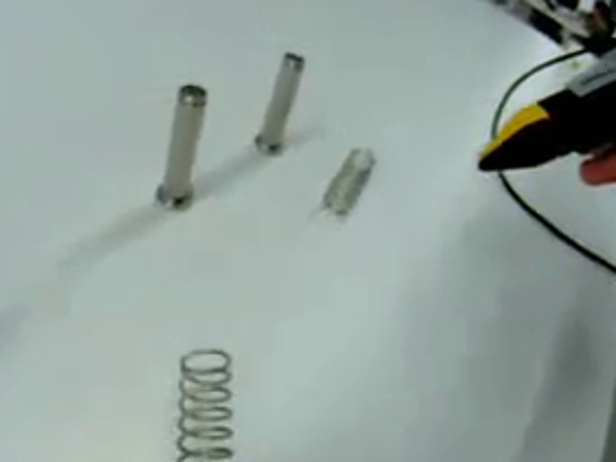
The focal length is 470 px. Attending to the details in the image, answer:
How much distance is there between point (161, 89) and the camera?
0.28 meters

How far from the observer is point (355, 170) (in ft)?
0.84

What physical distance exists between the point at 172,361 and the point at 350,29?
44.4 centimetres

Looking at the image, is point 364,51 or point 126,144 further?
point 364,51

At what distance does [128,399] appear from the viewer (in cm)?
13.7

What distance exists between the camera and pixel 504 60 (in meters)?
0.70

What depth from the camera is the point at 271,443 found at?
5.71 inches

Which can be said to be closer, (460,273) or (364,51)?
(460,273)

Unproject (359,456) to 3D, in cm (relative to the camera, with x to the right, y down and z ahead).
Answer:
(2.2, 7.9, 15.3)

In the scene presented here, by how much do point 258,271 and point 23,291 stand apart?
9.6 cm

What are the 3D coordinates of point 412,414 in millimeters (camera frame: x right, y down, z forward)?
(44, 71, 173)

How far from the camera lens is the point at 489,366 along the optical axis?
205mm

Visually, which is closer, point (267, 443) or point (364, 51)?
point (267, 443)

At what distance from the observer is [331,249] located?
22.1 centimetres

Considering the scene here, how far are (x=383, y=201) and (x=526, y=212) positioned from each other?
0.14m

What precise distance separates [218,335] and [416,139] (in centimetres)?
23.3

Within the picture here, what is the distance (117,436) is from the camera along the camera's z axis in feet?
0.42

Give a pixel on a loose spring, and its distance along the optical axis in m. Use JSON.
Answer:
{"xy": [350, 181], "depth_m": 0.250}
